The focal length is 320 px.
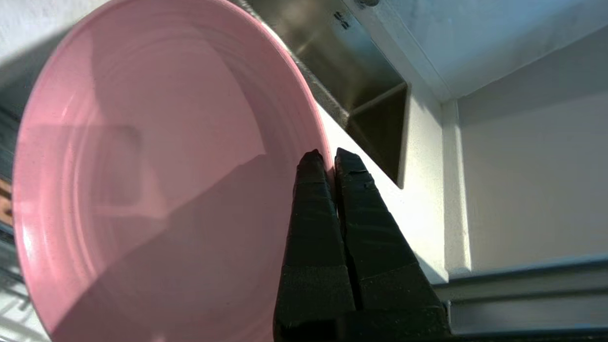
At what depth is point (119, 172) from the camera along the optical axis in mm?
205

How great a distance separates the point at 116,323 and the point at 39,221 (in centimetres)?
7.8

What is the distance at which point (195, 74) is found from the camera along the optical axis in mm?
178

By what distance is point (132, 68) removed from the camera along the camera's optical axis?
18.9 centimetres

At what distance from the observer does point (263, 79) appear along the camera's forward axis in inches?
6.06

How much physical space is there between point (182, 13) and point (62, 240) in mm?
156

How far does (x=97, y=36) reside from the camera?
0.588 ft

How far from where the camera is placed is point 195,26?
0.17 metres

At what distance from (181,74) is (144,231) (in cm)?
9.9

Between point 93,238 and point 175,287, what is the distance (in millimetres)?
64

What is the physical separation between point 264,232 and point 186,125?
0.263ft

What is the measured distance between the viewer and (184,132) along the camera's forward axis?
0.19 metres

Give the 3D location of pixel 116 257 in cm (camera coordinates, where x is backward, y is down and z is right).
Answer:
(-20.3, 5.5, -12.0)

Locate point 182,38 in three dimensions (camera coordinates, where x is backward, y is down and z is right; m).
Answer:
(-0.173, -0.072, -0.066)

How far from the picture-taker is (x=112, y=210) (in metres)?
0.20

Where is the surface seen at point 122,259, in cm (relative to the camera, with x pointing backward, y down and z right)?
(-20.2, 5.6, -11.6)

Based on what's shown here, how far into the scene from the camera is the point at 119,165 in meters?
0.20

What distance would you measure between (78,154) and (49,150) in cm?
1.5
